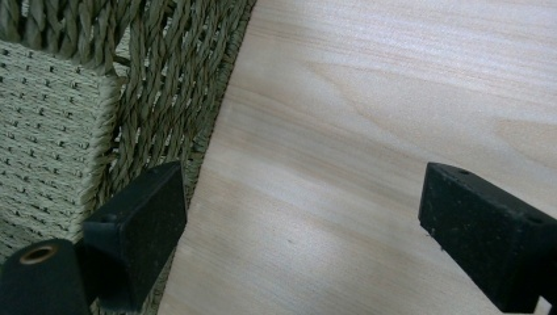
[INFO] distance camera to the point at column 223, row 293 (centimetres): 16.6
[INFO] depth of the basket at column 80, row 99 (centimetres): 19.0
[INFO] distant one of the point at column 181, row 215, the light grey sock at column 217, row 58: Not found.
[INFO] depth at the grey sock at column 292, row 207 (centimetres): Grey sock not visible.
